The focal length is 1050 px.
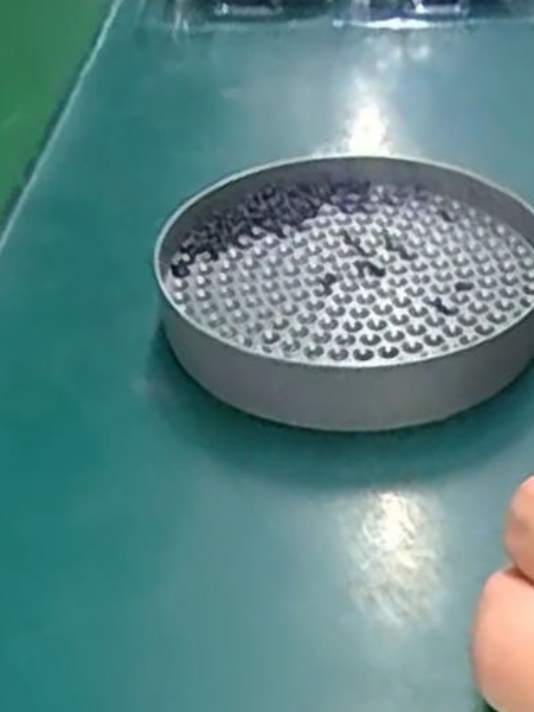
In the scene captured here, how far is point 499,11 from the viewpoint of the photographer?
50.3 centimetres

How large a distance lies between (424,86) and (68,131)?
0.525ft

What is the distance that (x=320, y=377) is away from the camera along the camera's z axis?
26.1cm

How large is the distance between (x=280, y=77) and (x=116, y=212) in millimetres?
157

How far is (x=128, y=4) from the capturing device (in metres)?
0.532

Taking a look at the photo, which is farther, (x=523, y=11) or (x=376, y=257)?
(x=523, y=11)

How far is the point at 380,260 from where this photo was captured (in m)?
0.314

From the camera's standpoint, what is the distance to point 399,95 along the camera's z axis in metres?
0.455

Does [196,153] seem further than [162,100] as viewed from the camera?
No

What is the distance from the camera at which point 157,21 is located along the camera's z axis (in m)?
0.526

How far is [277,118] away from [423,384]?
0.221m

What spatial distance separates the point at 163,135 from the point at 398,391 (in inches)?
8.19

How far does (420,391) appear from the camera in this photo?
0.860 feet

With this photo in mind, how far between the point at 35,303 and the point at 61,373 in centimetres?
3.4

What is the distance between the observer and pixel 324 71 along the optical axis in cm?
49.1

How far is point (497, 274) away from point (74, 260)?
13.7cm

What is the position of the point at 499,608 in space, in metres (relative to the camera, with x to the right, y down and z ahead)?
(0.041, 0.044, 0.185)

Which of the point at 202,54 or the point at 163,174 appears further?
the point at 202,54

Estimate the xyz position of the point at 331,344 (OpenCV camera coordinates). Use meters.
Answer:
(0.018, -0.003, 0.283)

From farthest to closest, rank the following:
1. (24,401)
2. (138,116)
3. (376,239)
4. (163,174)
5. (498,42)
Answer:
1. (498,42)
2. (138,116)
3. (163,174)
4. (376,239)
5. (24,401)

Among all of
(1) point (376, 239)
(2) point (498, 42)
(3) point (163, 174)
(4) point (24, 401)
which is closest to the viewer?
(4) point (24, 401)

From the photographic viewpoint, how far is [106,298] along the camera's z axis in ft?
1.088

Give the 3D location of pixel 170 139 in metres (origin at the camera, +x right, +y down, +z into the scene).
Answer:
(-0.039, -0.088, 0.424)
